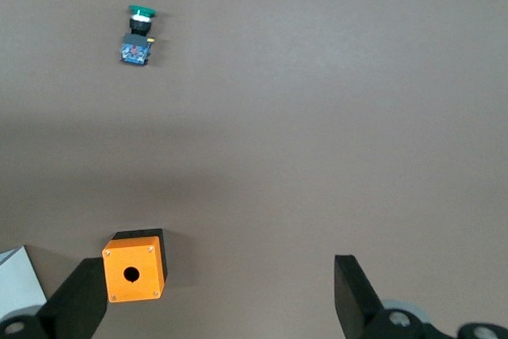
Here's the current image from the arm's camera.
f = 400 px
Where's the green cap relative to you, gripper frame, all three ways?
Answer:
Left by 13.1cm, up by 16.3cm and forward by 39.1cm.
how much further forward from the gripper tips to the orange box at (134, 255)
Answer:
About 35.7cm.
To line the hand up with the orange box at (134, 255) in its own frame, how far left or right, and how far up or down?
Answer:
Left by 13.9cm and down by 16.7cm.
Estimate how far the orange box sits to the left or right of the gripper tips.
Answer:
Left by 13.9cm.
